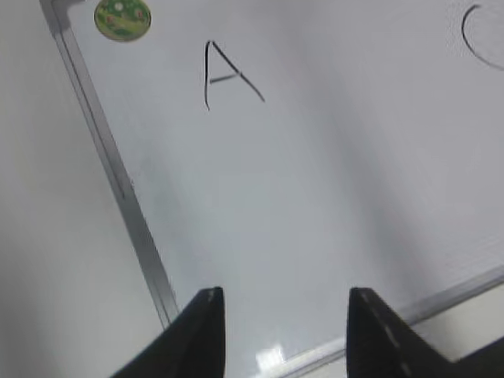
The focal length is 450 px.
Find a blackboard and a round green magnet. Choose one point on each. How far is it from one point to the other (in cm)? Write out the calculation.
Blackboard: pixel (343, 200), depth ~ 47.0 cm
Round green magnet: pixel (123, 15), depth ~ 46.6 cm
Gap across the image ~ 29.6 cm
Depth gap = 47.0 - 46.6 = 0.4 cm
Total distance = sqrt(gap across the image**2 + depth gap**2) = sqrt(29.6**2 + 0.4**2) = 29.6 cm
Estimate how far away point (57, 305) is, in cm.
40.3
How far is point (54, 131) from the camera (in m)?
0.43
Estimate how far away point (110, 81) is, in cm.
44.9
